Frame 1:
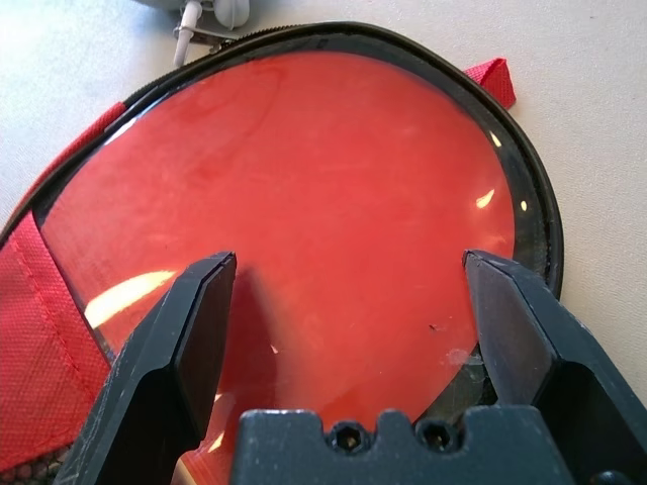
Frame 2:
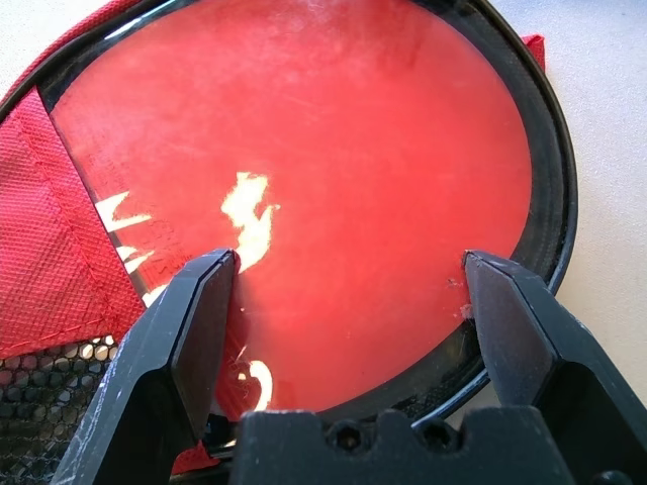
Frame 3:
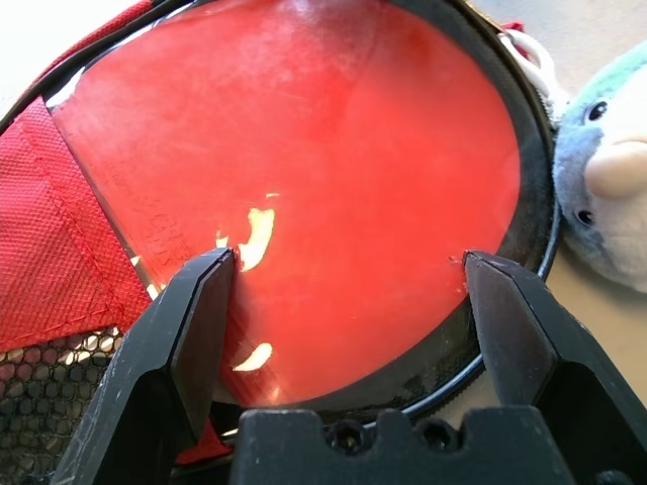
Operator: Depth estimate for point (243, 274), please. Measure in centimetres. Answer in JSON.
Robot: {"result_cm": 12.1}
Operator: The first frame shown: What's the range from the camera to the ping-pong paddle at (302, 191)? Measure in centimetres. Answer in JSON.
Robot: {"result_cm": 14.0}
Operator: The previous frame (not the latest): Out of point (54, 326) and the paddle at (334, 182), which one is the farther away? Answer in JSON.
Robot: {"result": "paddle at (334, 182)"}
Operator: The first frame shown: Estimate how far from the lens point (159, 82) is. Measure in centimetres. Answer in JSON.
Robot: {"result_cm": 16.2}
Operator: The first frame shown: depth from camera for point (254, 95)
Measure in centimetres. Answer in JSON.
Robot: {"result_cm": 15.9}
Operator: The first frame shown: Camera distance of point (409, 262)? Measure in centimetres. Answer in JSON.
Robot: {"result_cm": 12.7}
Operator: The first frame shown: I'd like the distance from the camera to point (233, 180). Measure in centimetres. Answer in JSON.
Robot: {"result_cm": 14.3}
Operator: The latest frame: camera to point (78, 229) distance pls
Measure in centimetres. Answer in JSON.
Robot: {"result_cm": 11.4}
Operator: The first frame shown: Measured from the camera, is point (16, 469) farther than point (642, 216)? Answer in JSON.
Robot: {"result": false}
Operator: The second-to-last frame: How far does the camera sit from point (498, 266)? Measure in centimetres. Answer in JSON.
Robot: {"result_cm": 10.2}
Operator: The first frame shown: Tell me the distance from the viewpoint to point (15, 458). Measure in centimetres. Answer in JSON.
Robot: {"result_cm": 10.8}
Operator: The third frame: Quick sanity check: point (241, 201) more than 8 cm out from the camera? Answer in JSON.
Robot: {"result": true}
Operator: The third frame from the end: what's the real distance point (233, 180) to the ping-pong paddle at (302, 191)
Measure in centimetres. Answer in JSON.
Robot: {"result_cm": 2.6}
